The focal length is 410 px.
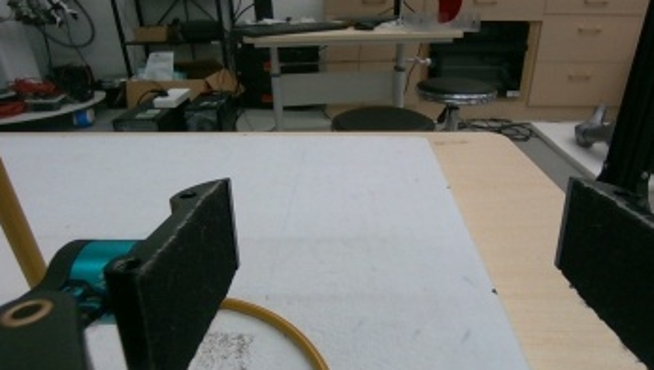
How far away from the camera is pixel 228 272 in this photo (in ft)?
0.323

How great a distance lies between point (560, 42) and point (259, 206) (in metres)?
2.684

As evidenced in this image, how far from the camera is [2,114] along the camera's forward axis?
2385 millimetres

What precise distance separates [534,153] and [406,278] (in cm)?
214.4

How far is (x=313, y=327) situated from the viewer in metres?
0.194

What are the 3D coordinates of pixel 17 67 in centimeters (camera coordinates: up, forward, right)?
(71.0, 257.5, -185.5)

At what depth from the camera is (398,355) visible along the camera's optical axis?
17.6cm

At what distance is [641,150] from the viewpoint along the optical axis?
0.958 metres

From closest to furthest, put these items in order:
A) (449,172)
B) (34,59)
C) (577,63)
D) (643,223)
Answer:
1. (643,223)
2. (449,172)
3. (577,63)
4. (34,59)

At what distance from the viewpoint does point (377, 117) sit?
1291mm

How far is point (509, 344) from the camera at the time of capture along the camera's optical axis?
178 mm

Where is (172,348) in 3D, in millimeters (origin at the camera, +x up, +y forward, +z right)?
(-28, 71, -26)

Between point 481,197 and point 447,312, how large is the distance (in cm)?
16.3

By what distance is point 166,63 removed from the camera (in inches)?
102.24

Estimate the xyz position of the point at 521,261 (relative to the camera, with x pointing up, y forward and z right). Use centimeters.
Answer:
(-4.5, 23.6, 11.6)

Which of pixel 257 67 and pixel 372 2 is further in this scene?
pixel 257 67

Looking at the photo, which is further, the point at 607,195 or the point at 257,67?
the point at 257,67

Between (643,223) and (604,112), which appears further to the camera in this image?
(604,112)

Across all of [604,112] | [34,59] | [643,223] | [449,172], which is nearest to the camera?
[643,223]

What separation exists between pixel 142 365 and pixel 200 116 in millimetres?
1789

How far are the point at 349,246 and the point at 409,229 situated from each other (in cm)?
4.4

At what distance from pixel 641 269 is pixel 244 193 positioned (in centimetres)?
28.1

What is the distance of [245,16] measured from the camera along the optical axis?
10.077 ft
